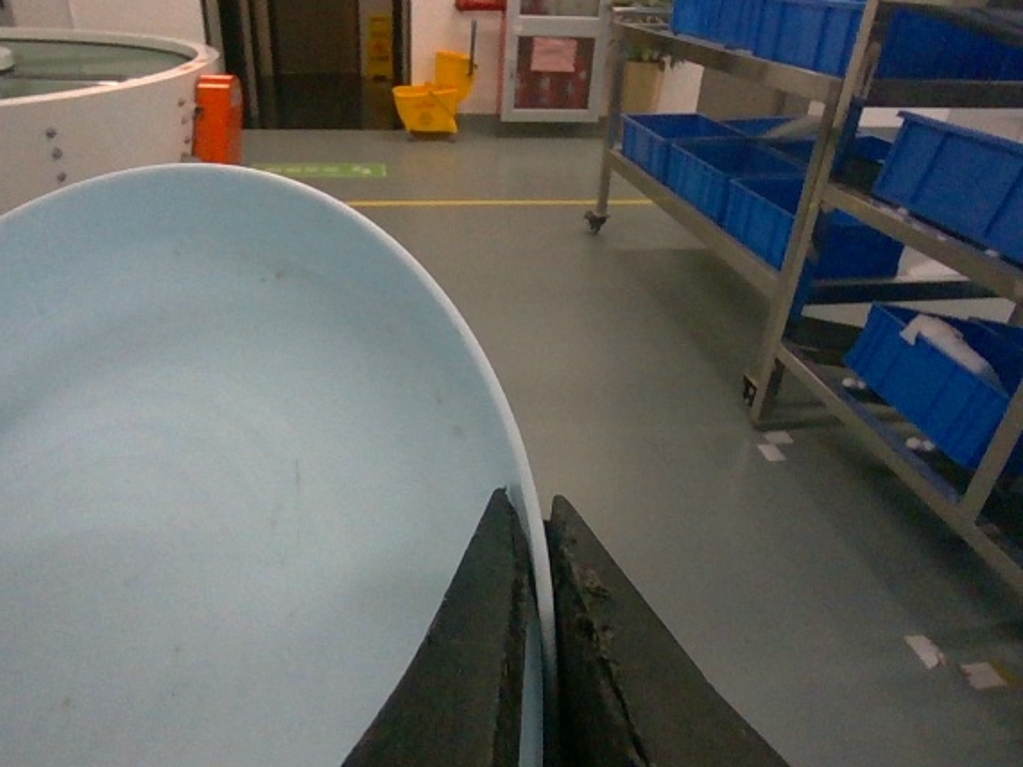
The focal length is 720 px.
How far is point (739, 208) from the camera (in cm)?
213.3
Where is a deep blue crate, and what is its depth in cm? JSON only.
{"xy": [957, 176], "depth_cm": 135.0}
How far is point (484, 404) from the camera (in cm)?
9.5
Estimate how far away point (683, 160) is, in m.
2.488
